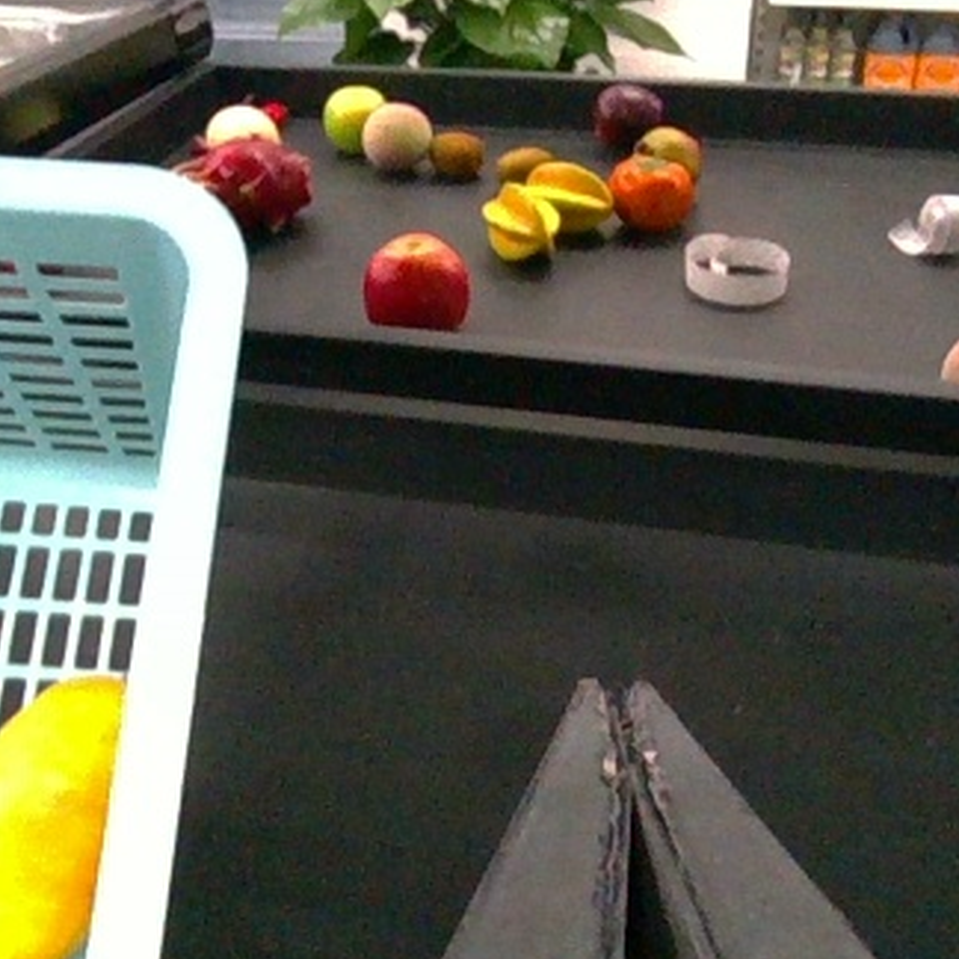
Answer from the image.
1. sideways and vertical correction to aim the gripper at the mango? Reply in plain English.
0.180 m to the left and 0.268 m down in the end effector's frame.
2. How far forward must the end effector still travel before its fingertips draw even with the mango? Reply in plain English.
0.220 m or so.
